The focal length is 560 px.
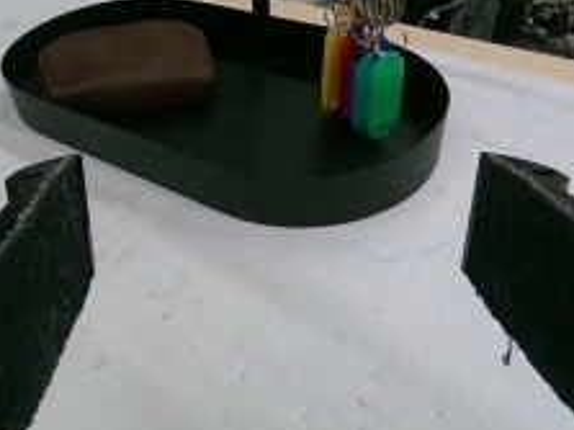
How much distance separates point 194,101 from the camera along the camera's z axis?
0.347 metres

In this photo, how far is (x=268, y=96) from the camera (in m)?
0.360

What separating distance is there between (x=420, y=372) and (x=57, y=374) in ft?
0.447

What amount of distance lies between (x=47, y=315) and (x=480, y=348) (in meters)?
0.173

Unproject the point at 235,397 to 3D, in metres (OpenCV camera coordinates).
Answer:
(-0.019, 0.066, 0.200)

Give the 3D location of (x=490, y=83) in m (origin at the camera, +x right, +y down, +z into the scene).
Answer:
(0.127, -0.082, 0.365)

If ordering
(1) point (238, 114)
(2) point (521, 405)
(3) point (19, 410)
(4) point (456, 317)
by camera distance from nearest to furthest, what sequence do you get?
(3) point (19, 410)
(2) point (521, 405)
(4) point (456, 317)
(1) point (238, 114)

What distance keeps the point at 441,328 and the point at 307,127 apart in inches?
5.98

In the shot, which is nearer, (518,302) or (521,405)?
(518,302)

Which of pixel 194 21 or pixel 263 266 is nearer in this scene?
pixel 263 266

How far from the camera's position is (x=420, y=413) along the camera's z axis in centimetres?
19.6

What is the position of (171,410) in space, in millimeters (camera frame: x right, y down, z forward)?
(-41, 70, 196)

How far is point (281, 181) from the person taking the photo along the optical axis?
0.818ft

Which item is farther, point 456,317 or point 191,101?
point 191,101

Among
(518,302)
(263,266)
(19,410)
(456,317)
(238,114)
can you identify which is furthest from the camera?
(238,114)

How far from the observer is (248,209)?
10.46 inches

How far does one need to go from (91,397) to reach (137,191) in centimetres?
12.1

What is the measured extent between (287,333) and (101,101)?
191mm

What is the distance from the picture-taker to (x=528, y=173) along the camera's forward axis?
0.335ft

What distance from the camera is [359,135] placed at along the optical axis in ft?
1.057

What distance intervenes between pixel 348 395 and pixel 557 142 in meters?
0.195

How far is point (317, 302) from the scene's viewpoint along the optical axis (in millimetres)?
233

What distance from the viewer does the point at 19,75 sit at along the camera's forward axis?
373 mm
